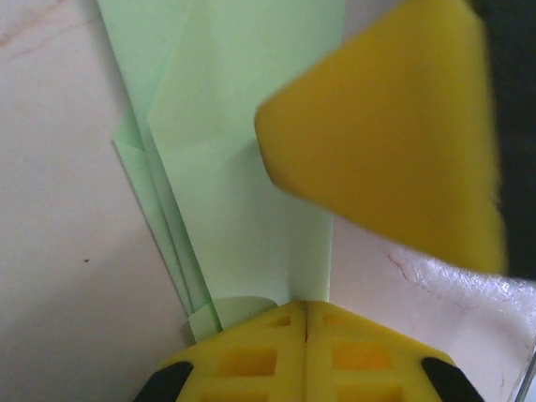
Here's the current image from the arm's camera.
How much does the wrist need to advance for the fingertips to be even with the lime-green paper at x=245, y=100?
0.014 m
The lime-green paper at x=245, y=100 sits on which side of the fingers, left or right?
Left
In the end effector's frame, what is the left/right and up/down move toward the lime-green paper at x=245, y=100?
Left 0.014 m / up 0.053 m
